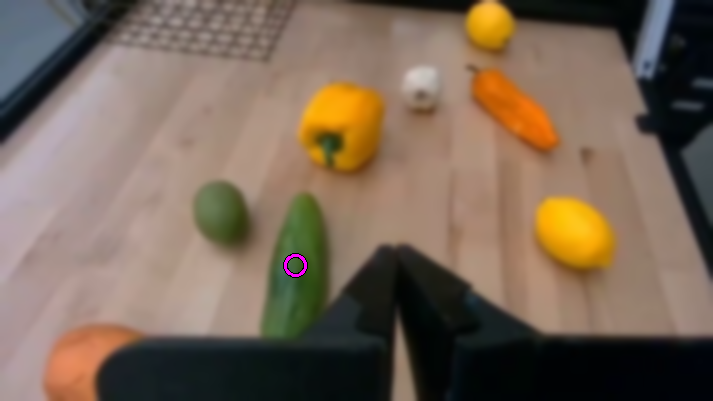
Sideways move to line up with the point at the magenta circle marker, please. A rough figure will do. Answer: Left 2 inches
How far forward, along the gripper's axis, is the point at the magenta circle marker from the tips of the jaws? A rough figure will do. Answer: 6 inches
